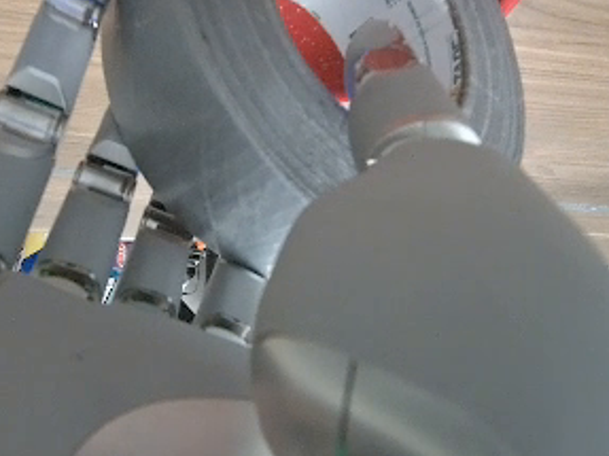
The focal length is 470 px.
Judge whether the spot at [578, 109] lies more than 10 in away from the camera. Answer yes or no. yes
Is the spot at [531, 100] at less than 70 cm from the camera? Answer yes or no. yes
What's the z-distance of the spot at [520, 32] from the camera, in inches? approximately 12 in
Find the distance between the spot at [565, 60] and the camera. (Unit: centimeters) approximately 33 cm
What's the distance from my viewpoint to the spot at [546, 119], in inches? approximately 16 in
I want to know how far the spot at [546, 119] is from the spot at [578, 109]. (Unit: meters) approximately 0.02 m
